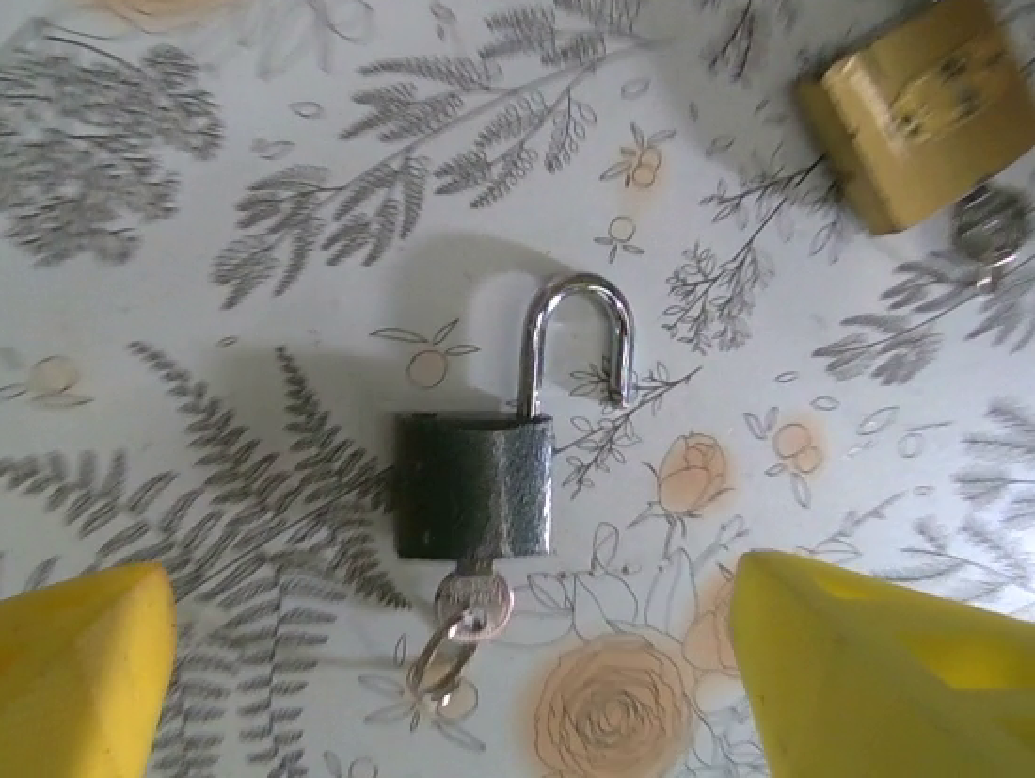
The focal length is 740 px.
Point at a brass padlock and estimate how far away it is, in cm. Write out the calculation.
Pixel: (919, 113)
Opposite edges: (798, 97), (986, 2)
Size in pixels = √((986 − 798)² + (97 − 2)²) = 211 px
Physical size ≈ 4.4 cm
Depth = focal length × physical size / size in pixels = 740 × 4.4 / 211 = 15.4 cm
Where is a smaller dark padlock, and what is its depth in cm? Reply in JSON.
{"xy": [473, 471], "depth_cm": 14.3}
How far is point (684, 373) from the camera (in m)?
0.16
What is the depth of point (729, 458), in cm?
16.7
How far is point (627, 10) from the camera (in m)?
0.16
